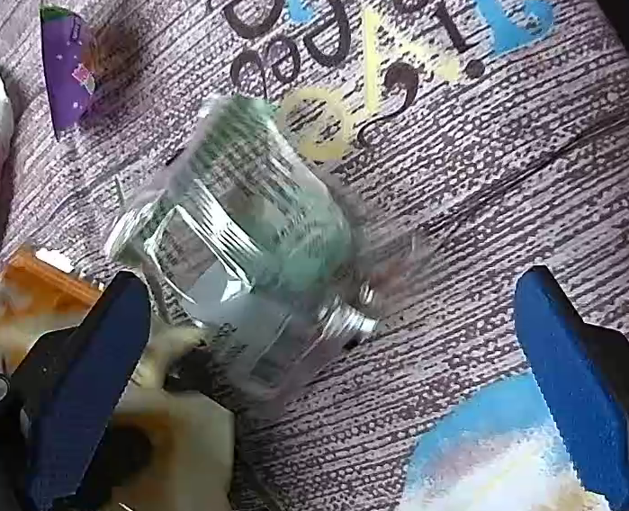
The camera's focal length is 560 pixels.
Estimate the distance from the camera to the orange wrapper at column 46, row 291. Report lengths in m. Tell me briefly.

I'd estimate 0.172 metres.

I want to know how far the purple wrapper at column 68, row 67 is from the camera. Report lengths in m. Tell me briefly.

About 0.217 metres from the camera.

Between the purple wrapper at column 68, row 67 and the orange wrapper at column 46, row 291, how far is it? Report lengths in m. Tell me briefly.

I get 0.105 metres.

